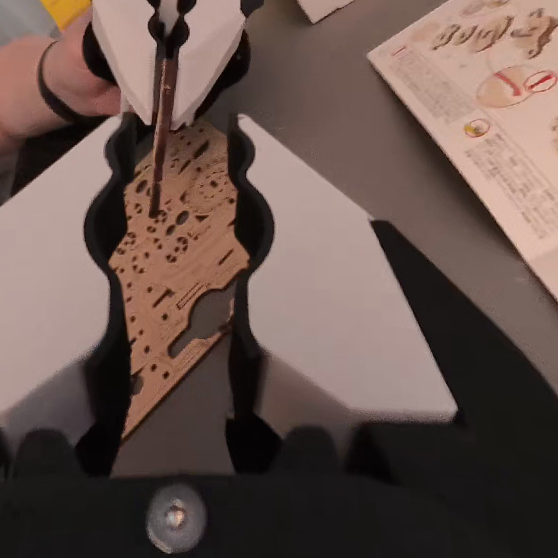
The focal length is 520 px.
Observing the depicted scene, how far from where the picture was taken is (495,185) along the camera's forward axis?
19.6 cm

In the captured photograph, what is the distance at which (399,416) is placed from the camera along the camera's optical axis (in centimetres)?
7.2

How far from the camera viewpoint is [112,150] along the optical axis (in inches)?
4.24

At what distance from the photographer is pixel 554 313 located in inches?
7.29

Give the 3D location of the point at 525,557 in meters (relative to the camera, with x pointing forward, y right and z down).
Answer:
(0.064, 0.023, 0.025)

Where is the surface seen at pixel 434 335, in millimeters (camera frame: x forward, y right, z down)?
(81, 20, 6)

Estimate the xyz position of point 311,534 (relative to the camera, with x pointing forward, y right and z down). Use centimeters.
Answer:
(5.7, 0.2, 2.3)

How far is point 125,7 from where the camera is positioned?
172mm

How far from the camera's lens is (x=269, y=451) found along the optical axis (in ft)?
0.699

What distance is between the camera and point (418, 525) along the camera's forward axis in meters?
0.060

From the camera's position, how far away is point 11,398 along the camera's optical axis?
65 millimetres

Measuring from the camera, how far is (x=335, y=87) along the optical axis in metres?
0.283
